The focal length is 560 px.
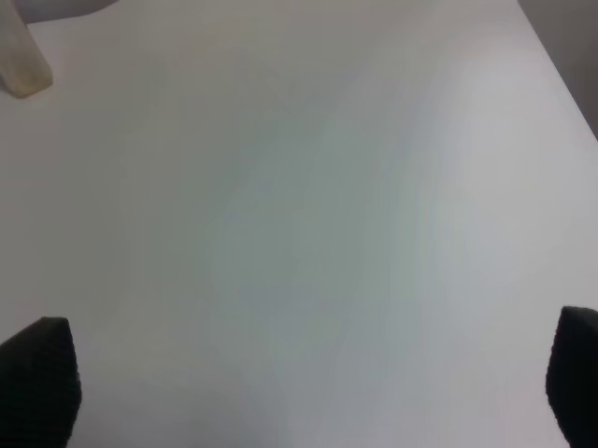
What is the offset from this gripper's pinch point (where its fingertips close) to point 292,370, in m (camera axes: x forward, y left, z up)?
(0.209, 0.007, -0.052)

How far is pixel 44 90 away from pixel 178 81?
0.403 feet

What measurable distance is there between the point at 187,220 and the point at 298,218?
80 millimetres

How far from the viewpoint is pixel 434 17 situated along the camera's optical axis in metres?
0.540

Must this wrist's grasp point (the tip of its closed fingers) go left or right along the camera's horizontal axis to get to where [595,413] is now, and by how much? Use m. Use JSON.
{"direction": "right", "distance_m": 0.051}

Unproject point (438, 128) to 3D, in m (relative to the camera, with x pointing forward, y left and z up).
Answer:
(0.445, -0.112, 0.078)

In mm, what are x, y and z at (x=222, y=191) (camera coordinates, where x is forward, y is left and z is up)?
(420, 55, 27)

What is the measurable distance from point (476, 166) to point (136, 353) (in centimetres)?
26.9

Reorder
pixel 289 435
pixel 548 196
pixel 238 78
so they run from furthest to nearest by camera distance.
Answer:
pixel 238 78 → pixel 548 196 → pixel 289 435

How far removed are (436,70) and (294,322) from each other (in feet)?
0.889

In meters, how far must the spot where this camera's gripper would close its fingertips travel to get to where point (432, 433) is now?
0.208

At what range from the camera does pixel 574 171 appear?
0.406 metres

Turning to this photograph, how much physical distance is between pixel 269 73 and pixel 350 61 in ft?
0.243

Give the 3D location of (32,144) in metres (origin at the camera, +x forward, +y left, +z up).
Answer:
(0.468, 0.218, 0.069)

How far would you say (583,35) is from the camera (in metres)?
0.576

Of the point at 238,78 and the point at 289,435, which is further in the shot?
the point at 238,78

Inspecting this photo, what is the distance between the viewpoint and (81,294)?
1.221 ft

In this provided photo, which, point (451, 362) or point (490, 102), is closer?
point (451, 362)

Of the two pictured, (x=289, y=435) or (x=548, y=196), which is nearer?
(x=289, y=435)

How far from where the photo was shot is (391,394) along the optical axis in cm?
31.5

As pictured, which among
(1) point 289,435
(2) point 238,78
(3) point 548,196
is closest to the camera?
(1) point 289,435

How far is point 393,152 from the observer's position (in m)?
0.432

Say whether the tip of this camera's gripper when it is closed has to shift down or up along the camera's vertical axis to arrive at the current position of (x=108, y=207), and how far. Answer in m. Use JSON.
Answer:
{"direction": "up", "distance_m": 0.045}

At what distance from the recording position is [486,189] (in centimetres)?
40.2

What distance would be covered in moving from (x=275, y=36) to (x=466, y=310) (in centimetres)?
32.9

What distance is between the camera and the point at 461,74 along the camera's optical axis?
1.588 ft

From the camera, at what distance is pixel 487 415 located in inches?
11.97
